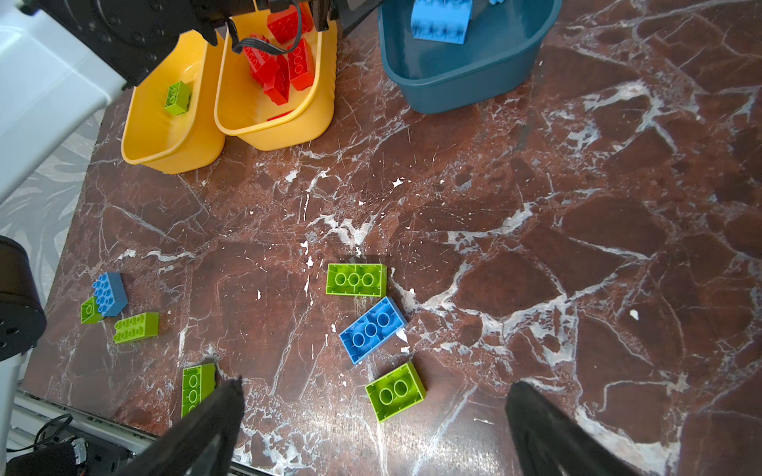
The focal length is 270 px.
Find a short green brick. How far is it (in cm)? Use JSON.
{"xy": [136, 328], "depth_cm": 39.2}
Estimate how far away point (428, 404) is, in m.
0.26
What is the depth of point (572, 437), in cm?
6.6
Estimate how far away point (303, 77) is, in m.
0.38
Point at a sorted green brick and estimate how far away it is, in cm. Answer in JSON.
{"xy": [395, 392], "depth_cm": 24.7}
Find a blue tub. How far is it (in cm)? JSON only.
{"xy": [445, 76], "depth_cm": 25.2}
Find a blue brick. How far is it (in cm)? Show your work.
Position in the image: (382, 321)
Opposite edges: (360, 317), (382, 343)
Apparent size = sqrt((382 - 360)^2 + (343 - 317)^2) = 34 px
Physical size ≈ 3.4 cm
Distance = focal length * physical size / apparent size = 270 * 3.4 / 34 = 27.0 cm
